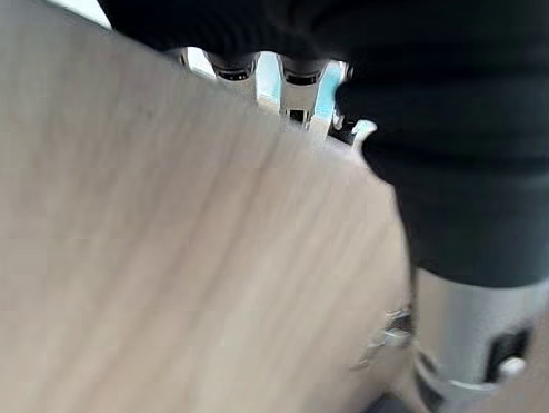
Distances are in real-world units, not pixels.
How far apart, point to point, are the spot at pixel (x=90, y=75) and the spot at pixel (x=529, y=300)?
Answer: About 5 inches.
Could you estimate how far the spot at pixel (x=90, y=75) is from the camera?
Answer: About 4 inches.
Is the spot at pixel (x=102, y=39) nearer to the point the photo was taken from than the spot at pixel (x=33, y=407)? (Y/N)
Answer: Y.
